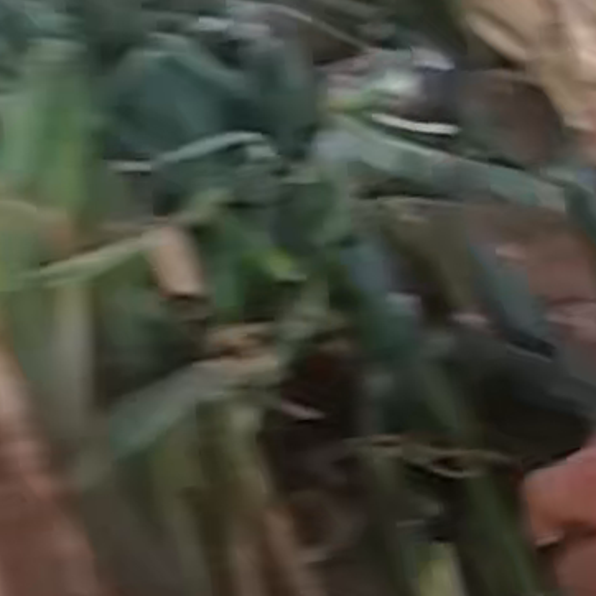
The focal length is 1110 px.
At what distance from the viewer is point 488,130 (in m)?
1.266

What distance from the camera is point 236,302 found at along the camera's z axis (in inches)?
41.79

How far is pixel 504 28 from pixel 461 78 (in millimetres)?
75

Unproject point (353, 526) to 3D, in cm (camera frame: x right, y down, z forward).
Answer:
(4.8, 19.6, 95.0)

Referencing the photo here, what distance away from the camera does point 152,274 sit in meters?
0.984

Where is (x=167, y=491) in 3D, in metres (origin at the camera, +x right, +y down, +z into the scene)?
(-0.105, 0.156, 0.896)

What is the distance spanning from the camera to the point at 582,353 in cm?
106.9

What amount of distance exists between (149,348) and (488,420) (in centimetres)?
30.2

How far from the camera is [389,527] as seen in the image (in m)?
0.941

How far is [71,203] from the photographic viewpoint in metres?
1.033

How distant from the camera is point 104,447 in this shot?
877mm

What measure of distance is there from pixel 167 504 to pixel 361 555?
0.174 meters

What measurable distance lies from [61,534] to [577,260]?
0.598 meters

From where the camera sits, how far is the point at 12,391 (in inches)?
34.44

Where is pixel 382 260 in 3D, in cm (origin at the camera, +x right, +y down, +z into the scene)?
(8.9, -3.8, 114.8)

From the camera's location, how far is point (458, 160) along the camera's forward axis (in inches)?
47.84

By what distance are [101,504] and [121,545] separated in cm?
3.6
